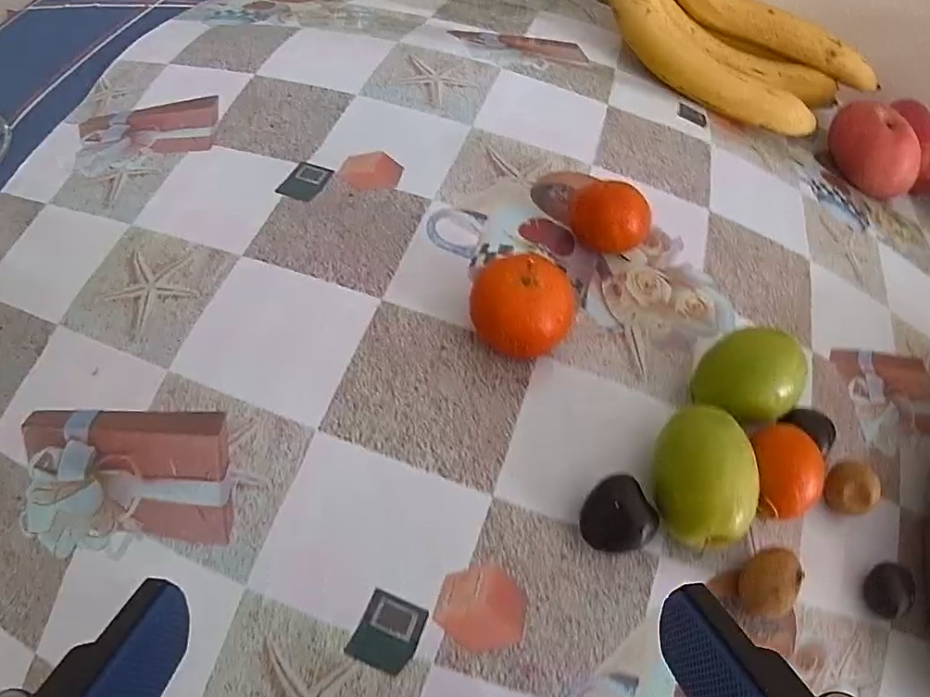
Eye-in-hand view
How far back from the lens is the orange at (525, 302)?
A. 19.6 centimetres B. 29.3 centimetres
A.
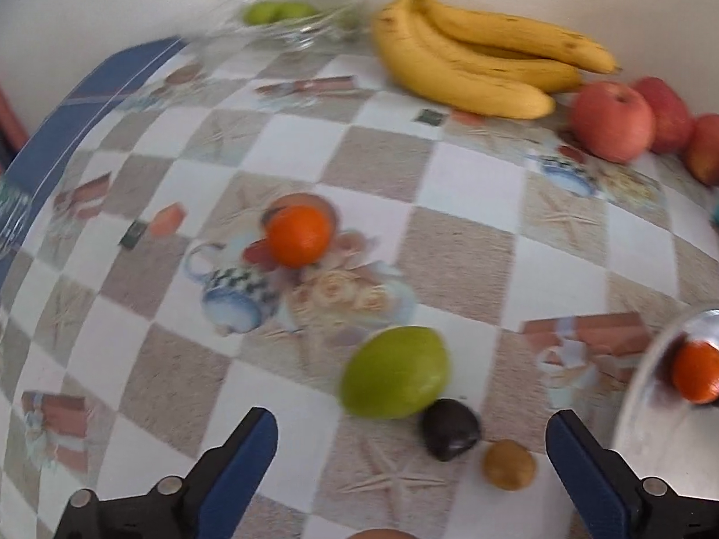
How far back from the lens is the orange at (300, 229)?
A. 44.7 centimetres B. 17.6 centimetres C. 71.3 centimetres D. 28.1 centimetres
B.
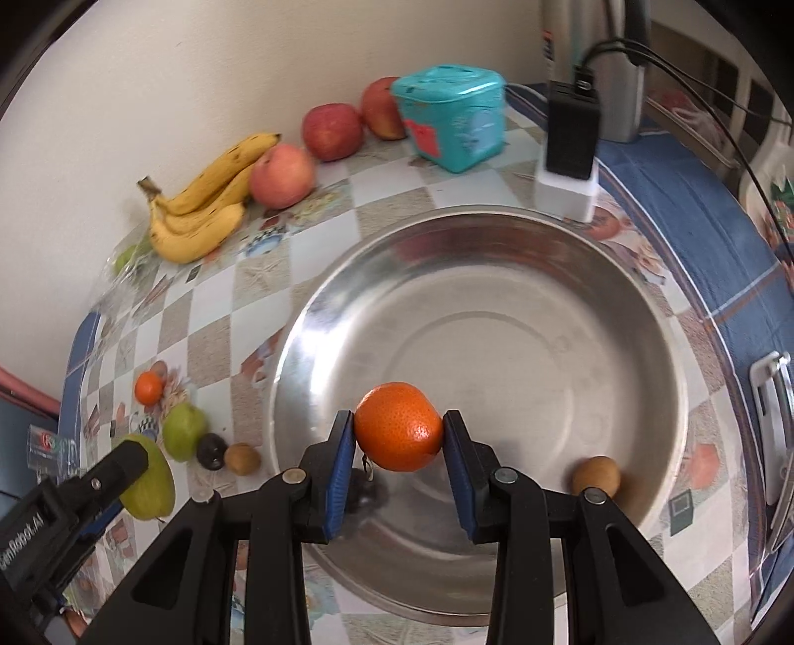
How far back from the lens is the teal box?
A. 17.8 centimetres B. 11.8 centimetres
A.
